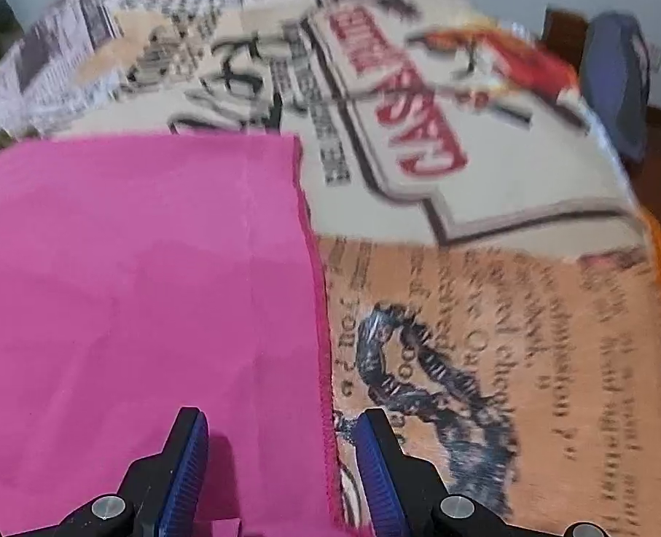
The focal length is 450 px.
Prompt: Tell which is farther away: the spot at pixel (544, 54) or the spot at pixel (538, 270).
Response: spot at pixel (544, 54)

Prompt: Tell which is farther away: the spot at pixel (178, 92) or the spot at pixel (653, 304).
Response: spot at pixel (178, 92)

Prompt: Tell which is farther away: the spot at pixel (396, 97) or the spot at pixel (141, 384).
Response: spot at pixel (396, 97)

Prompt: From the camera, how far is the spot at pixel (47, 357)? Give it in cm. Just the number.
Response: 12.5

